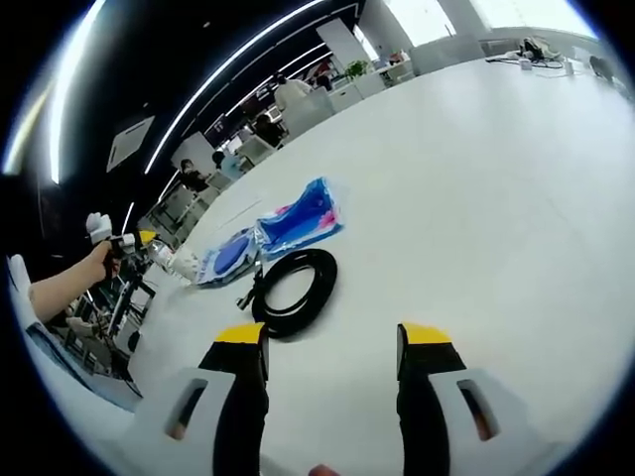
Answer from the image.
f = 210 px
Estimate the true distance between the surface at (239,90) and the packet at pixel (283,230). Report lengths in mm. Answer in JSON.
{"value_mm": 5924}
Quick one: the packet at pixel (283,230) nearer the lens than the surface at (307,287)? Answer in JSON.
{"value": false}
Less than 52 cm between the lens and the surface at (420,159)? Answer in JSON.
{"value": true}
